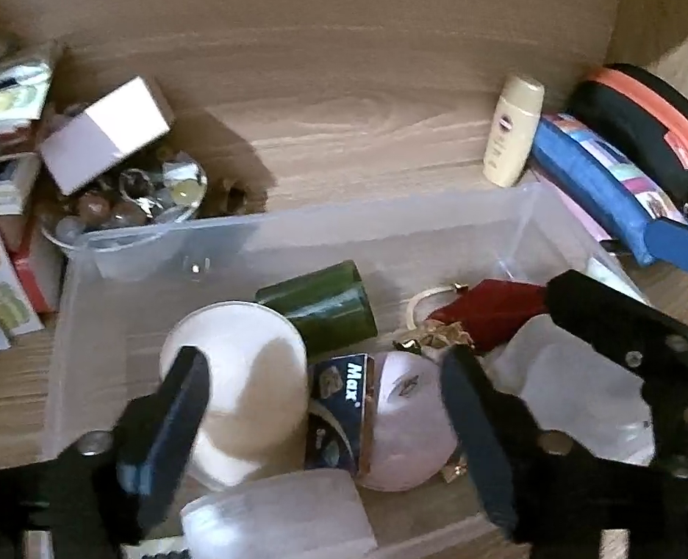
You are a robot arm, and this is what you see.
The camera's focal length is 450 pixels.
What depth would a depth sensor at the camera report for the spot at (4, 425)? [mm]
183 millimeters
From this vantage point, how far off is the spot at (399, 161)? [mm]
386 millimeters
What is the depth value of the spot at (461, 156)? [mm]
408 millimeters
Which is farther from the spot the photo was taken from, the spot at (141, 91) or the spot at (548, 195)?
The spot at (548, 195)
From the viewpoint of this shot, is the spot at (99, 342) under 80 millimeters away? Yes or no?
No
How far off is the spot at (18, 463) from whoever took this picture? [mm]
170 millimeters
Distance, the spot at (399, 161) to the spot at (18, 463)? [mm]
362 millimeters
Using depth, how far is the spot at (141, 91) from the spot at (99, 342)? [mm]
129 millimeters
